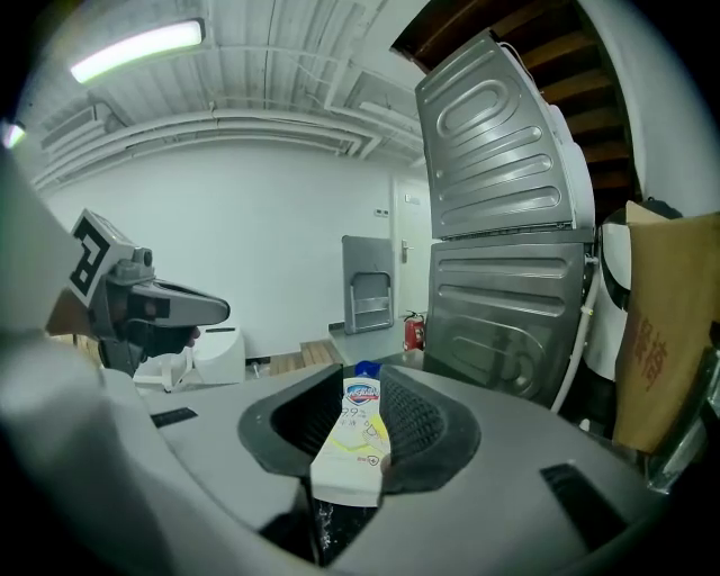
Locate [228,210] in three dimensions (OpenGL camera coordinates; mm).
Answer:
(-1354, 729, -1402)

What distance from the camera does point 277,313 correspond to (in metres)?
1.674

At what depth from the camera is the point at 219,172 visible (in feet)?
4.274

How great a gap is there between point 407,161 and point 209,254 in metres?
2.872

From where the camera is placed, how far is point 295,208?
1690 millimetres

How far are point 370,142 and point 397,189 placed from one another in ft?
2.517

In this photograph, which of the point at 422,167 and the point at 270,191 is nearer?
the point at 270,191

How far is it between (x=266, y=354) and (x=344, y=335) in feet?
2.954

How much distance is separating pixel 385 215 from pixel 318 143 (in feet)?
3.955

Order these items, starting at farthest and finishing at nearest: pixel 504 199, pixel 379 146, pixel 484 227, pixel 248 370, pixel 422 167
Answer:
pixel 422 167 > pixel 379 146 > pixel 248 370 > pixel 484 227 > pixel 504 199

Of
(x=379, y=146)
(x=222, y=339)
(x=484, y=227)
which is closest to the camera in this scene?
(x=484, y=227)

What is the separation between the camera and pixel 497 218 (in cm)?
39.6

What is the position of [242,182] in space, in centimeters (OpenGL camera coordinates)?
(-125.6, 104.8, -142.5)

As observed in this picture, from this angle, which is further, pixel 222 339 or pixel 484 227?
pixel 222 339

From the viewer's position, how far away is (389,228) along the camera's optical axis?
86.80 inches

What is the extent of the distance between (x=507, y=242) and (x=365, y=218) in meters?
1.835

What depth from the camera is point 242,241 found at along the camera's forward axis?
4.884ft

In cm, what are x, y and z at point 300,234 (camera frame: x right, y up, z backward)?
(-65.7, 51.6, -173.6)

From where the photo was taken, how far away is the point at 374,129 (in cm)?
154.9

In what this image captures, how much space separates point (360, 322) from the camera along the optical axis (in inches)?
73.47

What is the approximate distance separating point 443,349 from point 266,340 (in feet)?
5.675

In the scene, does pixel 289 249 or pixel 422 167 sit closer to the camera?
pixel 289 249

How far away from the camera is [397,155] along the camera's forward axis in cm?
210.4
